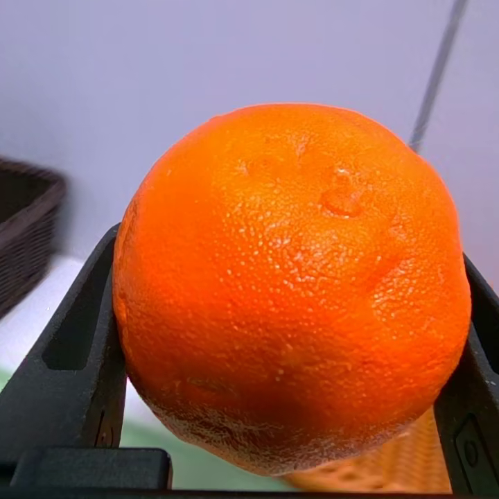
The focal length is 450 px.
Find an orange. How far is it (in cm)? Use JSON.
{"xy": [293, 284], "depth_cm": 6.9}
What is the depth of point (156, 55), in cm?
35.7
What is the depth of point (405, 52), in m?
0.296
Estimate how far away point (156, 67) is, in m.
0.362
